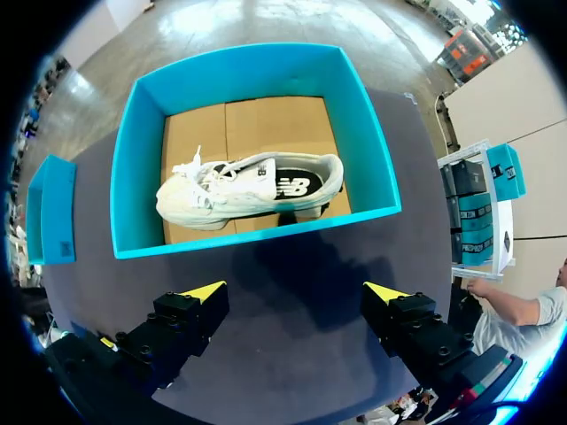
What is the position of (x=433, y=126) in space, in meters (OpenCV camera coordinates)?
(1.474, -0.981, 1.413)

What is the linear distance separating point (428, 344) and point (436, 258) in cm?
46.0

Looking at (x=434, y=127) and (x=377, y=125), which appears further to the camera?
(x=434, y=127)

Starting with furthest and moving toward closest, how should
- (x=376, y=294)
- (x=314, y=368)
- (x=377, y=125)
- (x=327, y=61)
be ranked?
(x=314, y=368) > (x=327, y=61) > (x=377, y=125) > (x=376, y=294)

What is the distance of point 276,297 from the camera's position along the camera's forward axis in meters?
0.311

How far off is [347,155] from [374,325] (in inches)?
11.33

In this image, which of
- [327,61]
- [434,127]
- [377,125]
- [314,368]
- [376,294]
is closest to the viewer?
[376,294]

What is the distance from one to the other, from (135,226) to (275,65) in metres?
0.349

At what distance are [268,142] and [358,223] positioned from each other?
0.749 feet

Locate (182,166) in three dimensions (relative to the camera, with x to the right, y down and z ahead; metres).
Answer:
(-0.150, -0.067, 0.207)

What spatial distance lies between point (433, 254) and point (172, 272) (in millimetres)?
585

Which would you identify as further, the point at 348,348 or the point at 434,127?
the point at 434,127

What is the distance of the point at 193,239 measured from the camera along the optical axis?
0.294 m

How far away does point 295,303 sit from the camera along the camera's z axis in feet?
1.033

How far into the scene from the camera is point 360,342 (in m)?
0.325

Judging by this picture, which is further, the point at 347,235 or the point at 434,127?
the point at 434,127

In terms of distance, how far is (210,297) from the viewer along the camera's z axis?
0.287ft

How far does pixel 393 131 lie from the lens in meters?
0.379

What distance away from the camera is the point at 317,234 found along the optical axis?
33.0 cm

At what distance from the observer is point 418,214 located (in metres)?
0.368

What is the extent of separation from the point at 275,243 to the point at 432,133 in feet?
6.631

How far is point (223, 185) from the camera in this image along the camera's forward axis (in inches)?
8.62

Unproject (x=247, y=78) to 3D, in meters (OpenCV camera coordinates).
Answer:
(-0.089, -0.257, 0.265)
